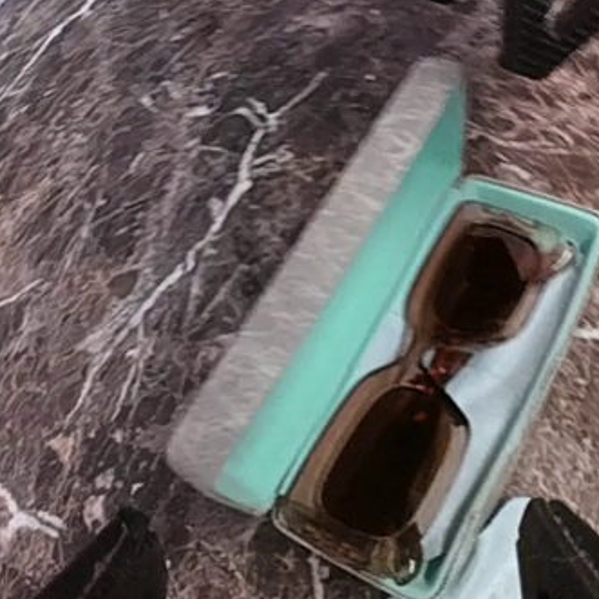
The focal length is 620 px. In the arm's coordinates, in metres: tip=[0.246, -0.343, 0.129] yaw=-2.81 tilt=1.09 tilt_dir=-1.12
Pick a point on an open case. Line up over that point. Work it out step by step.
Open case: pixel (308, 299)
Going straight down, the gripper lands at: (412, 576)
Gap right in the picture ~ -0.016 m
Gap up in the picture ~ 0.068 m
Picture right, in the arm's axes = (cos(yaw), sin(yaw)) = (cos(-2.81), sin(-2.81)) = (-0.946, -0.326)
Picture up, in the arm's axes = (-sin(yaw), cos(yaw)) = (0.326, -0.946)
Move = gap right * picture right + gap up * picture up = -0.016 * (-0.946, -0.326) + 0.068 * (0.326, -0.946) = (0.037, -0.059) m
Goal = tip + move = (0.246, -0.343) + (0.037, -0.059) = (0.283, -0.402) m
Length of the move = sqrt(0.037**2 + (-0.059)**2) = 0.070 m
Already lined up (within 0.02 m)? 0.070 >= 0.02, so no
